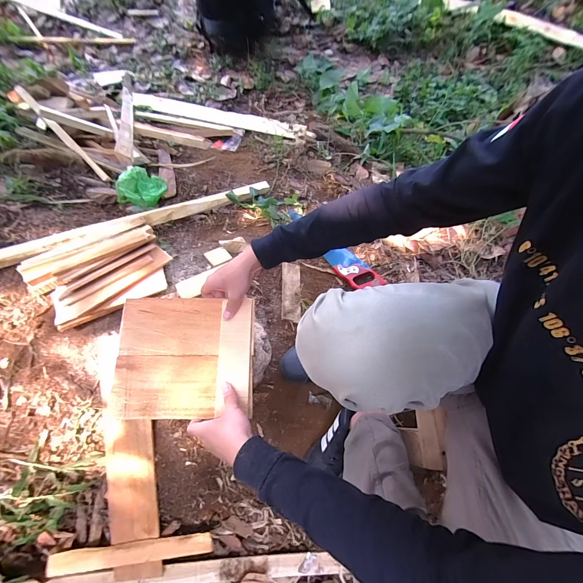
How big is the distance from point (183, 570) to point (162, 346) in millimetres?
552

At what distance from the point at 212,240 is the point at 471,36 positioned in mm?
2059

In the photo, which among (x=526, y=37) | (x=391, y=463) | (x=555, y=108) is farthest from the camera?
(x=526, y=37)

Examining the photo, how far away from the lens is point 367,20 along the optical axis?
1742mm

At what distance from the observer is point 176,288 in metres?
0.696

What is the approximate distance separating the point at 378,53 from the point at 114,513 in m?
2.436

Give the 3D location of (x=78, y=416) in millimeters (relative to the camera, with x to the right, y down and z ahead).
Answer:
(-473, 277, 604)

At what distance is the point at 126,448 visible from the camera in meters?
0.601

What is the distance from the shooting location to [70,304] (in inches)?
24.04

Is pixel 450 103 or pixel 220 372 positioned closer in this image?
pixel 220 372

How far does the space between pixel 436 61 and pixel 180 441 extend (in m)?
2.312

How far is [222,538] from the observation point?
0.649 metres

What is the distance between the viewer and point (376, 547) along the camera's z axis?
26.8cm

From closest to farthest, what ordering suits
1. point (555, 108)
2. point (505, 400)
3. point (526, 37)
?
point (555, 108) < point (505, 400) < point (526, 37)

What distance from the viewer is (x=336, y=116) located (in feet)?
4.301

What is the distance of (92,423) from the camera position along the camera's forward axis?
1.988 ft

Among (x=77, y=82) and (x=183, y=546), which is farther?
(x=77, y=82)

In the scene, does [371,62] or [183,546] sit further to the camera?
[371,62]

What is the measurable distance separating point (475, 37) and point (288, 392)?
2.304m

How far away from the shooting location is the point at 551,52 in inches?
63.55

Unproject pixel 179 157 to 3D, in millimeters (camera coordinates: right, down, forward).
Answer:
(-469, -564, 1141)

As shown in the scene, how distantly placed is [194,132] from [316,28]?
124.6 cm

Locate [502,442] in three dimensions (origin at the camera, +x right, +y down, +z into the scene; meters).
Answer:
(0.244, 0.174, 0.314)
